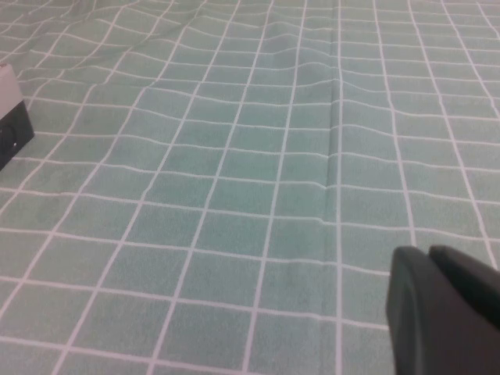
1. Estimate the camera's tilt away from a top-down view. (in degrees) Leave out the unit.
51
